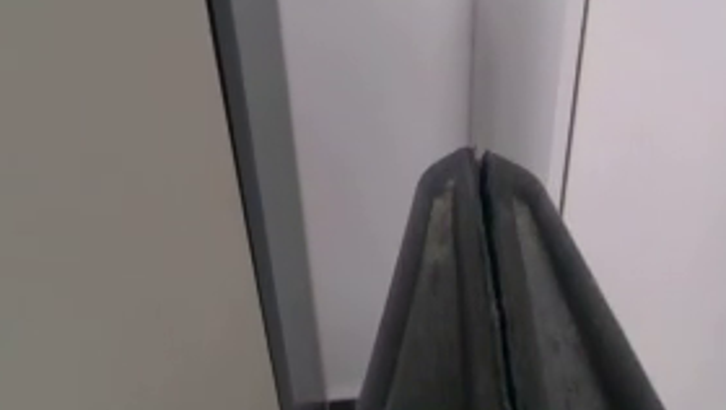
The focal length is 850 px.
How far into the scene is pixel (563, 42), counting from the camera? Measure in centimetres.
Answer: 46.4 centimetres
Looking at this photo, what's the depth of pixel (146, 211)? Measure in centimetres.
Answer: 52.3 centimetres
What's the as-the-crow-flies distance from pixel (146, 211) to pixel (16, 92)? Measure in centimetres.
Answer: 10.1 centimetres
